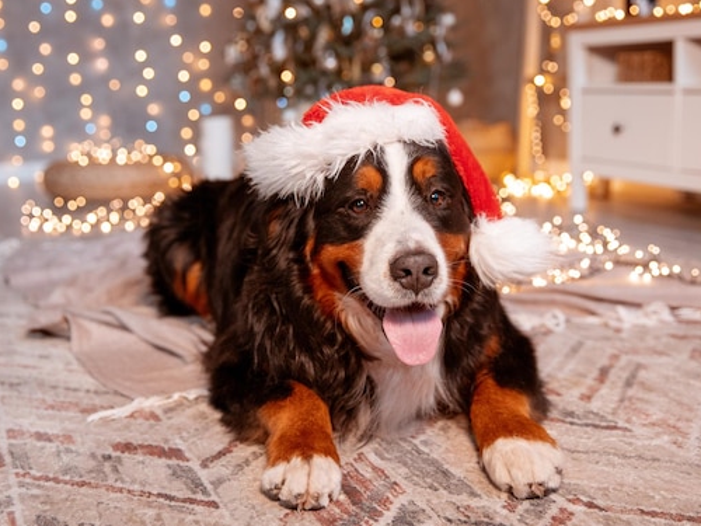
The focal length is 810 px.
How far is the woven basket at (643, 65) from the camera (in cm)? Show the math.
Edges: (616, 66), (671, 65)
True span ≈ 30.4 cm
Span in pixels = √((671 − 616)² + (66 − 65)²) = 55 px
Depth = focal length × true span ÷ span in pixels = 810 × 30.4 ÷ 55 = 447.7 cm
